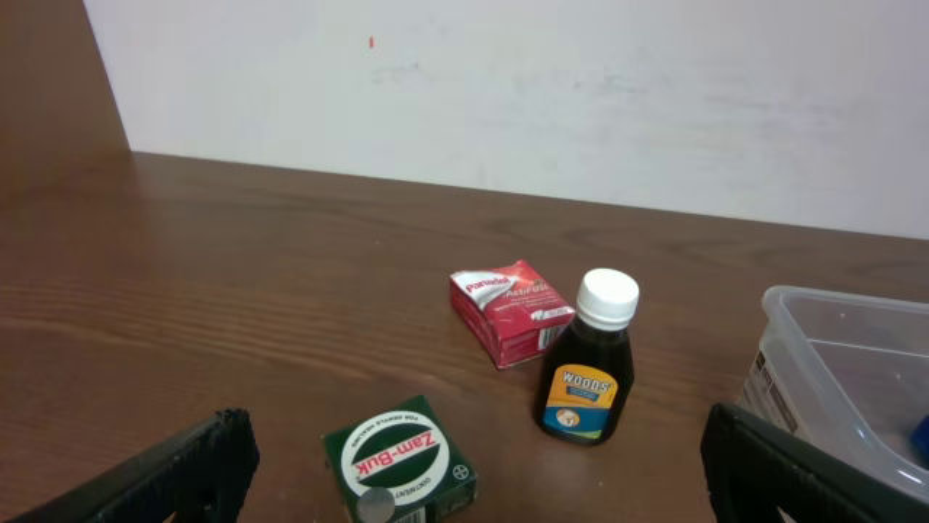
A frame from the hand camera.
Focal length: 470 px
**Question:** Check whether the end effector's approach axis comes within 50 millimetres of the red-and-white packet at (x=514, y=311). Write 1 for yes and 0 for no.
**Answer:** 0

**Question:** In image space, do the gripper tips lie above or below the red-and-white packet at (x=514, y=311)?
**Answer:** below

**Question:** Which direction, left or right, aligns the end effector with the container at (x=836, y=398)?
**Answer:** right

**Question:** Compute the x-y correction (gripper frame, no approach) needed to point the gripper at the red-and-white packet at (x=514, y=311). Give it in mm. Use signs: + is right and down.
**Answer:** [34, 111]

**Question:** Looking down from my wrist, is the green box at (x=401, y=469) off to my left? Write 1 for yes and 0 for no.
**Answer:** 1

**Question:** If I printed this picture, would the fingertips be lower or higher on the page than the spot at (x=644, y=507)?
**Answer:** higher

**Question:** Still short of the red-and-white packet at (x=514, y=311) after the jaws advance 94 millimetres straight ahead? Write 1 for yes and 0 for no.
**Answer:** 1

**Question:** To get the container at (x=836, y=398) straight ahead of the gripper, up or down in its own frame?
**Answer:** down

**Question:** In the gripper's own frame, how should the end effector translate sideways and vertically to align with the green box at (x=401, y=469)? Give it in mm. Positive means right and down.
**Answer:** [-34, 128]

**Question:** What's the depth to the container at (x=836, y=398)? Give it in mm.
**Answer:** 202

